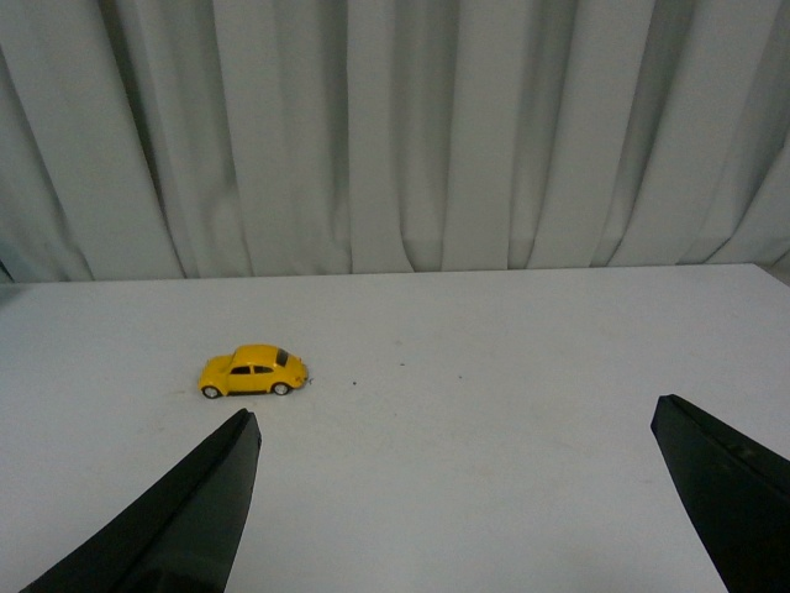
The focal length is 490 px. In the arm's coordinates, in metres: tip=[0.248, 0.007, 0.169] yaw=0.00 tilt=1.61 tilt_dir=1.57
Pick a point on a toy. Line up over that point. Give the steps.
Toy: at (259, 367)
Spot straight below the gripper: below the picture
Error right in the picture ~ -0.136 m
Error up in the picture ~ 0.287 m
Picture right, in the arm's axes = (cos(yaw), sin(yaw)) = (cos(0.00), sin(0.00)) = (1.000, 0.000)
Picture up, in the arm's axes = (-sin(yaw), cos(yaw)) = (0.000, 1.000)
Move = error right * picture right + error up * picture up = -0.136 * (1.000, 0.000) + 0.287 * (0.000, 1.000) = (-0.136, 0.287) m
Goal = tip + move = (0.248, 0.007) + (-0.136, 0.287) = (0.112, 0.294) m
Distance to move = sqrt((-0.136)**2 + 0.287**2) = 0.318 m
Lined up to begin with (within 0.02 m)? 0.318 >= 0.02, so no
